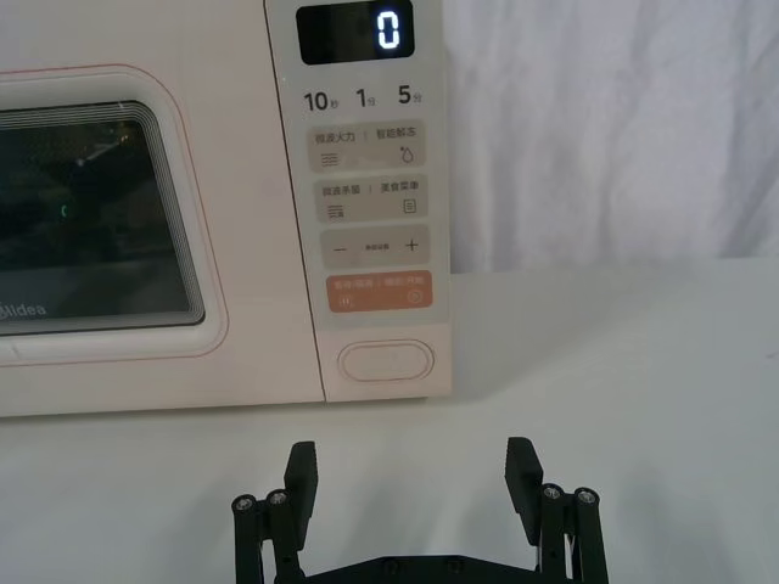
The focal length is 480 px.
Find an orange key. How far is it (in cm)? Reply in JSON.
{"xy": [380, 293], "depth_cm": 27.3}
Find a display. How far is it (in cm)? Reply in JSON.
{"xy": [387, 31], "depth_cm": 21.7}
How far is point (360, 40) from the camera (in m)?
0.219
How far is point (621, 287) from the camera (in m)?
0.460
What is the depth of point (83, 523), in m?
0.247
